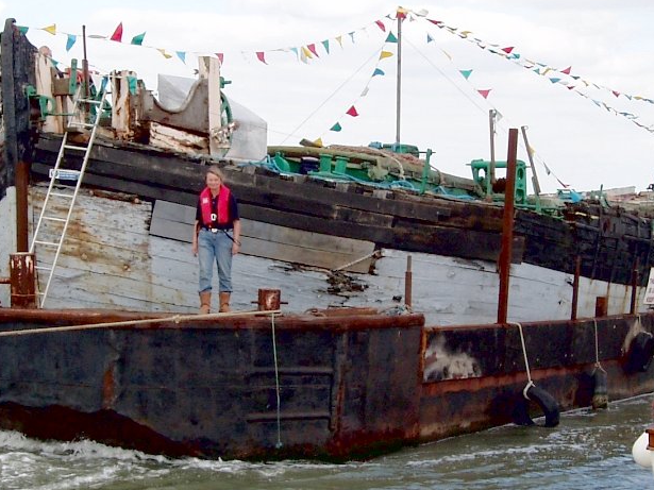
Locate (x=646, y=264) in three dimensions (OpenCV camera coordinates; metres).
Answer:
(5.80, 0.35, 22.67)

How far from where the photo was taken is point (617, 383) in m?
21.0

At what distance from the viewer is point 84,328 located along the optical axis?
1331 cm

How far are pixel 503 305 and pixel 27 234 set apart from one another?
665 cm

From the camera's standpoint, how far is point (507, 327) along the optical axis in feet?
57.4

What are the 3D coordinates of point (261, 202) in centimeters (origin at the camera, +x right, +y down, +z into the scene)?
(-84, -54, 1598)

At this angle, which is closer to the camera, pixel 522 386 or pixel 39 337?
pixel 39 337

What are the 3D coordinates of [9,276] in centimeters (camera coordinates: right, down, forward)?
(-377, 38, 1482)

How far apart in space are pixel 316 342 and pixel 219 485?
2021 mm

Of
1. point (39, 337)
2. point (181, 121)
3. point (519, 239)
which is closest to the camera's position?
point (39, 337)

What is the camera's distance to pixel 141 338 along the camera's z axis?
44.1ft

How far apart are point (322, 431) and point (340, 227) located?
3.40 meters

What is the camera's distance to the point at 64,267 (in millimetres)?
15442

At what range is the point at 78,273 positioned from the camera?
1549cm

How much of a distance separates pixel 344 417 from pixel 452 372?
8.40 ft

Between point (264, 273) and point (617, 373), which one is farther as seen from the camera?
point (617, 373)

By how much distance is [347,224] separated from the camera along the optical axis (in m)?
16.5

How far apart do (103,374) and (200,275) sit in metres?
1.86

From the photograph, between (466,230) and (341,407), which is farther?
(466,230)

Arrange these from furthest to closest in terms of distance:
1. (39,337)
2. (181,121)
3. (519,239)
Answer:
(519,239) → (181,121) → (39,337)

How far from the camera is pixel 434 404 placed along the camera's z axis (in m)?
15.9

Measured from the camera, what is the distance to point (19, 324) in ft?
44.9

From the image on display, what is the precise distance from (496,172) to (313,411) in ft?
27.0
